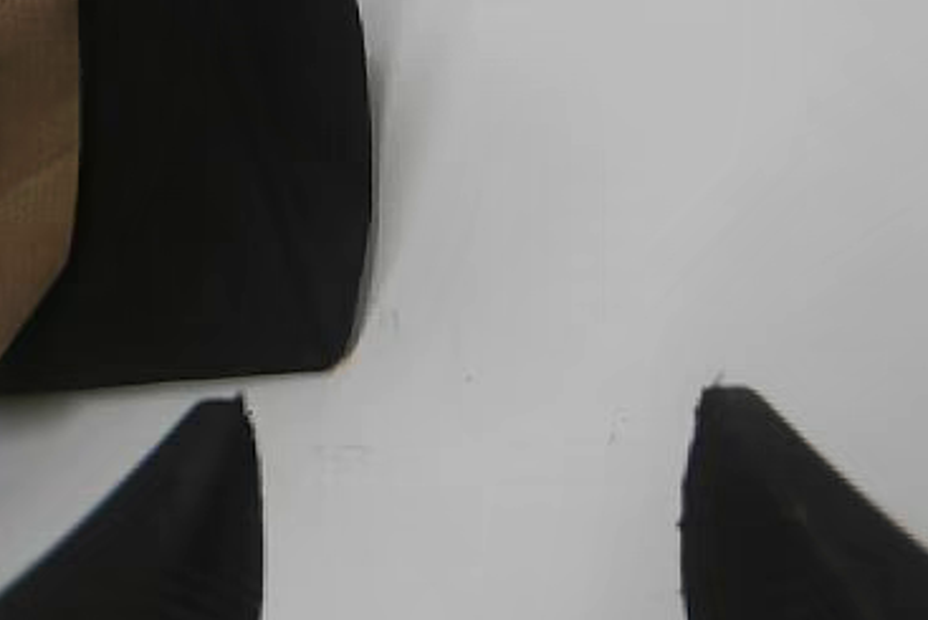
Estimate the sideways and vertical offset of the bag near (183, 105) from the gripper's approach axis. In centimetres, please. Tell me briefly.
Go 8.4 centimetres to the left and 4.5 centimetres down.

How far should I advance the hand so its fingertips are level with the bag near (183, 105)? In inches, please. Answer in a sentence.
The fingertips would draw even with the bag near (183, 105) after a forward move of 10.2 inches.

